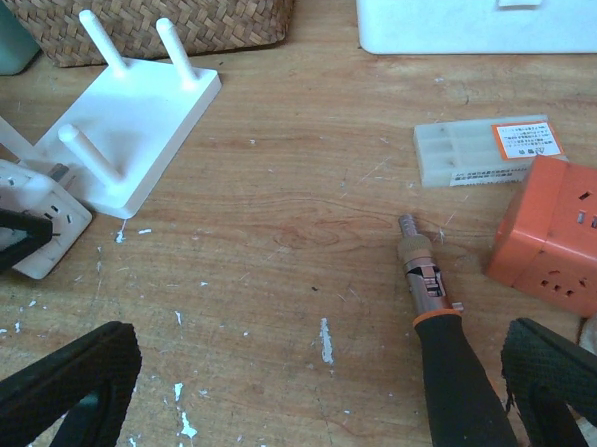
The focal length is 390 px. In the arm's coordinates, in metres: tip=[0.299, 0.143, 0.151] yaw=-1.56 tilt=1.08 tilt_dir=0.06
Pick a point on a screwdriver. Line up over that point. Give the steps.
Screwdriver: pixel (465, 411)
Where the gripper would land: (347, 413)
Gap right in the image ≈ 0.056 m
Gap up in the image ≈ -0.004 m
Image right, in the arm's axes = (cos(yaw), sin(yaw)) = (cos(-1.56), sin(-1.56)) = (0.011, -1.000)
Image up, in the arm's axes = (-sin(yaw), cos(yaw)) = (1.000, 0.011)
Move = gap right × image right + gap up × image up = 0.056 × (0.011, -1.000) + (-0.004) × (1.000, 0.011) = (-0.003, -0.056) m
Target = tip + move = (0.299, 0.143) + (-0.003, -0.056) = (0.296, 0.087) m
Length of the move = √((-0.003)² + (-0.056)²) = 0.056 m
Already lined up (within 0.02 m)? 0.056 ≥ 0.02, so no
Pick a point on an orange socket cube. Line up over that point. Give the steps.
Orange socket cube: pixel (567, 239)
Where the gripper would land: (347, 413)
Gap right in the image ≈ 0.113 m
Gap up in the image ≈ 0.067 m
Image right, in the arm's axes = (cos(yaw), sin(yaw)) = (cos(-1.56), sin(-1.56)) = (0.011, -1.000)
Image up, in the arm's axes = (-sin(yaw), cos(yaw)) = (1.000, 0.011)
Move = gap right × image right + gap up × image up = 0.113 × (0.011, -1.000) + 0.067 × (1.000, 0.011) = (0.068, -0.112) m
Target = tip + move = (0.299, 0.143) + (0.068, -0.112) = (0.367, 0.031) m
Length of the move = √(0.068² + (-0.112)²) = 0.131 m
Already lined up (within 0.02 m)? 0.131 ≥ 0.02, so no
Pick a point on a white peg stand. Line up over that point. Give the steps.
White peg stand: pixel (123, 131)
Where the gripper would land: (347, 413)
Gap right in the image ≈ -0.183 m
Gap up in the image ≈ 0.212 m
Image right, in the arm's axes = (cos(yaw), sin(yaw)) = (cos(-1.56), sin(-1.56)) = (0.011, -1.000)
Image up, in the arm's axes = (-sin(yaw), cos(yaw)) = (1.000, 0.011)
Move = gap right × image right + gap up × image up = -0.183 × (0.011, -1.000) + 0.212 × (1.000, 0.011) = (0.210, 0.185) m
Target = tip + move = (0.299, 0.143) + (0.210, 0.185) = (0.509, 0.328) m
Length of the move = √(0.210² + 0.185²) = 0.280 m
Already lined up (within 0.02 m)? 0.280 ≥ 0.02, so no
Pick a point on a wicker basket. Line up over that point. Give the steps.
Wicker basket: pixel (221, 7)
Where the gripper would land: (347, 413)
Gap right in the image ≈ -0.098 m
Gap up in the image ≈ 0.315 m
Image right, in the arm's axes = (cos(yaw), sin(yaw)) = (cos(-1.56), sin(-1.56)) = (0.011, -1.000)
Image up, in the arm's axes = (-sin(yaw), cos(yaw)) = (1.000, 0.011)
Move = gap right × image right + gap up × image up = -0.098 × (0.011, -1.000) + 0.315 × (1.000, 0.011) = (0.314, 0.101) m
Target = tip + move = (0.299, 0.143) + (0.314, 0.101) = (0.613, 0.244) m
Length of the move = √(0.314² + 0.101²) = 0.330 m
Already lined up (within 0.02 m)? 0.330 ≥ 0.02, so no
